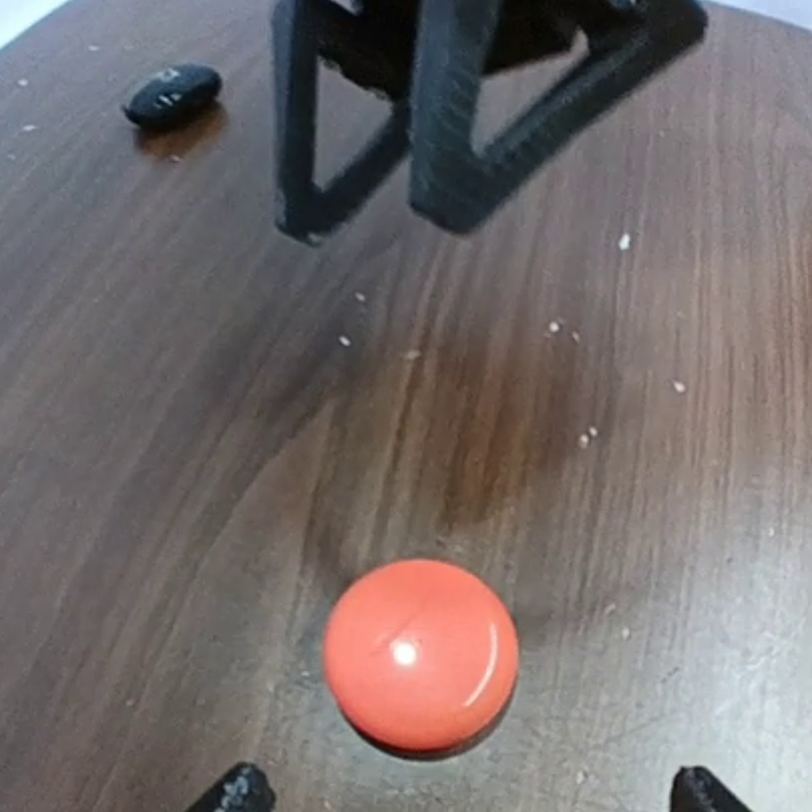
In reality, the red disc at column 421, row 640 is 4.7 cm wide.
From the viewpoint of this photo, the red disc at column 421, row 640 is 15.8 cm away.
